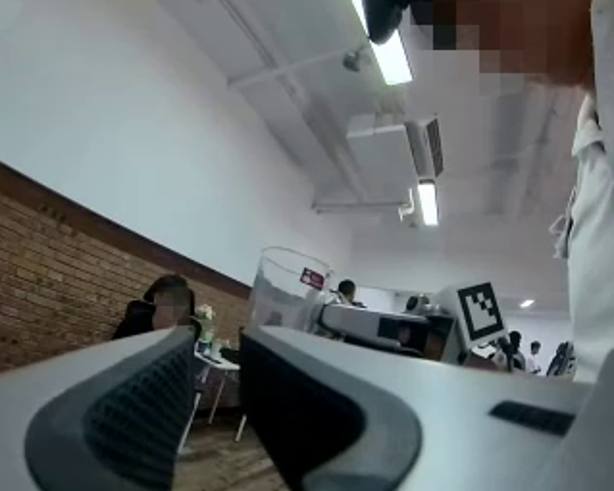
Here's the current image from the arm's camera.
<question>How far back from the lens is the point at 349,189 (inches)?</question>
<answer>About 155.8 in</answer>
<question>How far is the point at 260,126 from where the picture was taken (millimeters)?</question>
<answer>About 2785 mm</answer>
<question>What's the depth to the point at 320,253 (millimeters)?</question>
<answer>About 4321 mm</answer>
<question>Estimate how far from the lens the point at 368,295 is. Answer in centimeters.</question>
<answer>About 511.1 cm</answer>
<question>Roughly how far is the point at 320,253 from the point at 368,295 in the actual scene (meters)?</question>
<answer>About 1.366 m</answer>
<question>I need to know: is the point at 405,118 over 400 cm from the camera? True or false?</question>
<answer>False</answer>
